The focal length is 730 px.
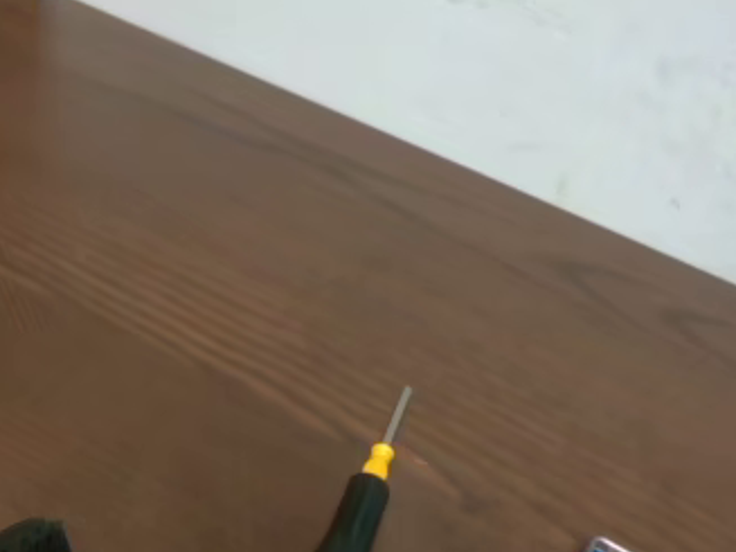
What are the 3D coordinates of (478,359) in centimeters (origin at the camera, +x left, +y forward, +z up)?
(-6.3, 41.2, -4.8)

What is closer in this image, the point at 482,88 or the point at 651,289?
the point at 651,289

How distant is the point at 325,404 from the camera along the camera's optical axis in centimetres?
35.5

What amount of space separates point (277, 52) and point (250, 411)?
1.311 ft

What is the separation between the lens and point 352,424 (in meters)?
0.35

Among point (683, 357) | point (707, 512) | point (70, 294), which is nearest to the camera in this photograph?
point (707, 512)

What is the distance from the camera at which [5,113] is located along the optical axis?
51.8cm

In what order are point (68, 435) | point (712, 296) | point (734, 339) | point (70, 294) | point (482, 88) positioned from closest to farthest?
point (68, 435)
point (70, 294)
point (734, 339)
point (712, 296)
point (482, 88)

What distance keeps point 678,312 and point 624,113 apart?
0.16 m

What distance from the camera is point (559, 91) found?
0.56 metres

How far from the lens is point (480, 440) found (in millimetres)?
358

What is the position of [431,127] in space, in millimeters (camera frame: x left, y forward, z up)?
(-54, 617, 124)

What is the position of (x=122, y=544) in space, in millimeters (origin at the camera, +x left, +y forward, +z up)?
(89, 271, -98)

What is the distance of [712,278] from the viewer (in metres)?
0.57

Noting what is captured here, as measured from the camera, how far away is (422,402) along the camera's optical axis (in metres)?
0.37

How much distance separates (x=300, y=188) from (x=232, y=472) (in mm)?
265

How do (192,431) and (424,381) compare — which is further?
(424,381)

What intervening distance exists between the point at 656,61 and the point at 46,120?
43.1 centimetres

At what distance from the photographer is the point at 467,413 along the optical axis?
371 millimetres

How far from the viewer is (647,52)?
0.52m

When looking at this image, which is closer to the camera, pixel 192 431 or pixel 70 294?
pixel 192 431

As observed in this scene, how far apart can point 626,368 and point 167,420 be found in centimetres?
27.2

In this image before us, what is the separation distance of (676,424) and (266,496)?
24.1 cm
